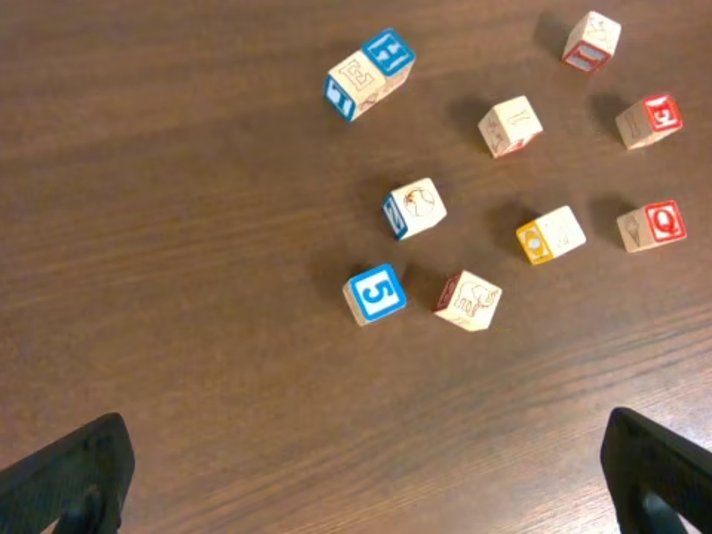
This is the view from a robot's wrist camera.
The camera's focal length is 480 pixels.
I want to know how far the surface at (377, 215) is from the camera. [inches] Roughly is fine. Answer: 14
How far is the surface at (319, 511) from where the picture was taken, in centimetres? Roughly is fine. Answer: 31
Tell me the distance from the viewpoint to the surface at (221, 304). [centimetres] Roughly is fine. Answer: 32
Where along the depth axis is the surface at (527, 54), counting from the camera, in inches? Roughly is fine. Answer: 16
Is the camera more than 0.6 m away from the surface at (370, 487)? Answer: No.
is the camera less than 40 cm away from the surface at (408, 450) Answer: Yes.
